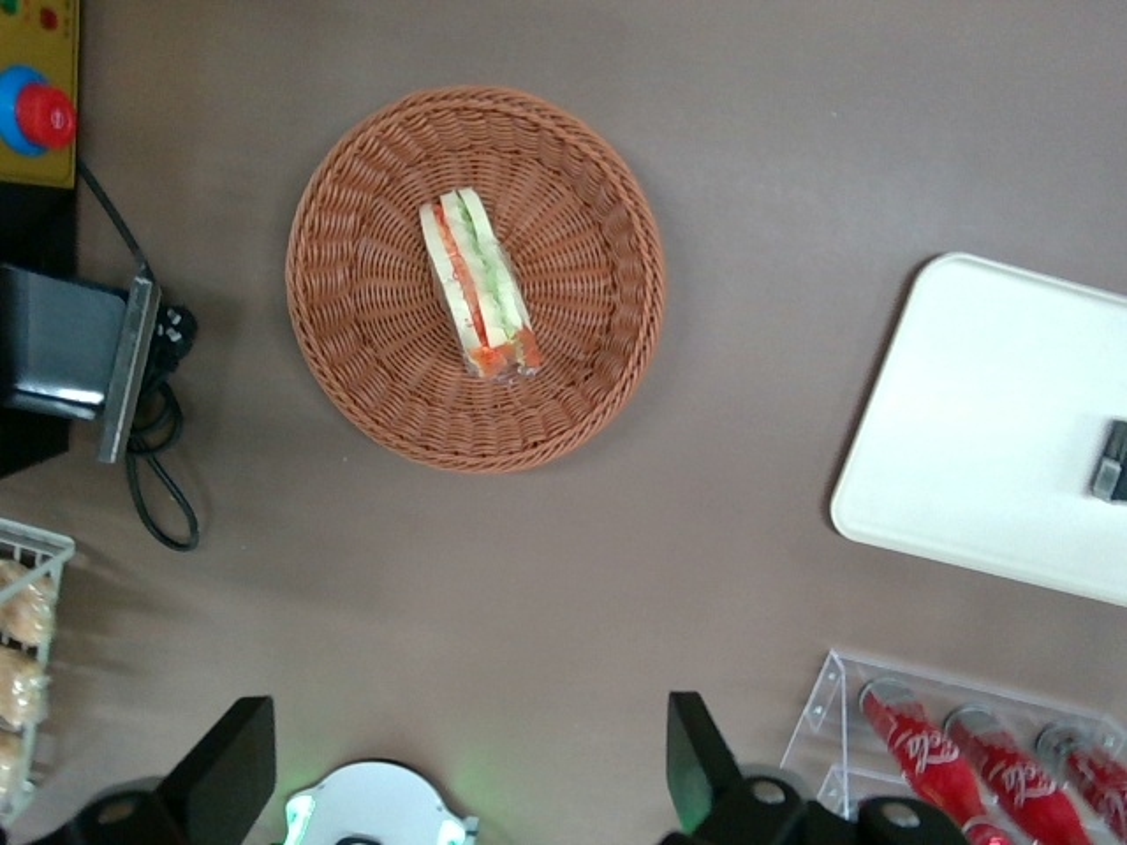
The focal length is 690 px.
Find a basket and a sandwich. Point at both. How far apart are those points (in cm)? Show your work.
Basket: at (589, 266), depth ≈ 56.1 cm
Sandwich: at (478, 284), depth ≈ 48.5 cm
Difference across the image ≈ 8.7 cm
Depth difference = 56.1 - 48.5 = 7.6 cm
Straight-line distance = √(difference across the image² + depth difference²) = √(8.7² + 7.6²) = 11.6 cm
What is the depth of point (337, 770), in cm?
70.5
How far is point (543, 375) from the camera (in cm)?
58.8
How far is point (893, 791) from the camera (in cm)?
71.9
